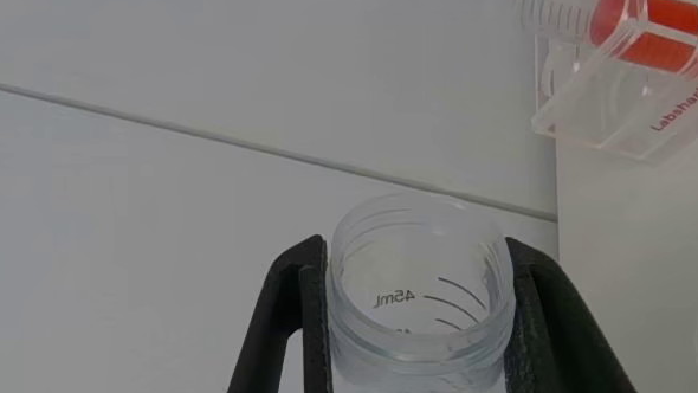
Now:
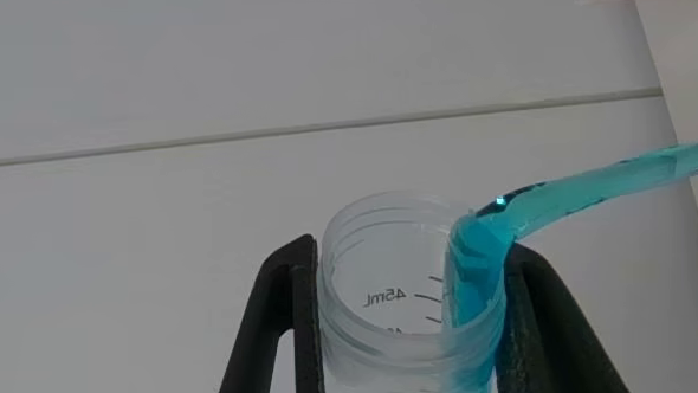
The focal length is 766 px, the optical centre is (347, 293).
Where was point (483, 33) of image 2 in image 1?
[427, 118]
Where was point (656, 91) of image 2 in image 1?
[552, 217]
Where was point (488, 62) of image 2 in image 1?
[424, 144]
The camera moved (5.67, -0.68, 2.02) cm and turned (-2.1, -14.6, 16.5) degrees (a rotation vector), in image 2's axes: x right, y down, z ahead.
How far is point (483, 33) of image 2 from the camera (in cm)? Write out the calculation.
In image 1: (427, 118)
Lens distortion: small
Corrected for the turn = (427, 118) rotated by (2.1, 14.6, -16.5) degrees = (571, 33)
Shift in x = 571 - 483 = 88 px
Pixels from centre = 571 - 347 = 224 px
Depth = (focal length * move right - pixels from centre * move ahead) / shift = (766 * 5.67 - 224 * 2.02) / 88 = (4343.22 - 452.48) / 88 = 3890.74 / 88 = 44.2 cm
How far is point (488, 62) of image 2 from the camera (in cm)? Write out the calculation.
In image 1: (424, 144)
Lens distortion: small
Corrected for the turn = (424, 144) rotated by (2.1, 14.6, -16.5) degrees = (576, 60)
Shift in x = 576 - 488 = 88 px
Pixels from centre = 576 - 347 = 229 px
Depth = (focal length * move right - pixels from centre * move ahead) / shift = (766 * 5.67 - 229 * 2.02) / 88 = (4343.22 - 462.58) / 88 = 3880.64 / 88 = 44.1 cm
